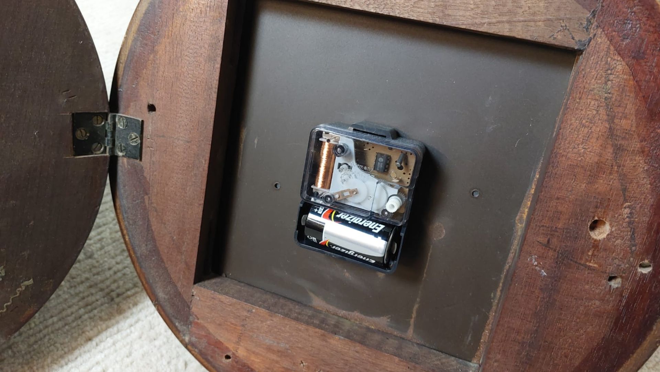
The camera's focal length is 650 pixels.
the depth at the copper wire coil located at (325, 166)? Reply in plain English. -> From where the picture was taken, the copper wire coil located at (325, 166) is about 34.1 cm away.
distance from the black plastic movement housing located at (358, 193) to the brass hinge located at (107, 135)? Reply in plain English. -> Between the black plastic movement housing located at (358, 193) and the brass hinge located at (107, 135), the distance is 14.9 cm.
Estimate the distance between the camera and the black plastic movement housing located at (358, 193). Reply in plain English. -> The range from the camera to the black plastic movement housing located at (358, 193) is 33.8 cm.
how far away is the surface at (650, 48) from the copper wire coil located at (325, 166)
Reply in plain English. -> The straight-line distance between the copper wire coil located at (325, 166) and the surface at (650, 48) is 16.4 cm.
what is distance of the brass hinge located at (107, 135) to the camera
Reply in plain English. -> The camera is separated from the brass hinge located at (107, 135) by 36.8 cm.
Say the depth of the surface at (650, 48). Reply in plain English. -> The distance from the camera to the surface at (650, 48) is 29.4 cm.
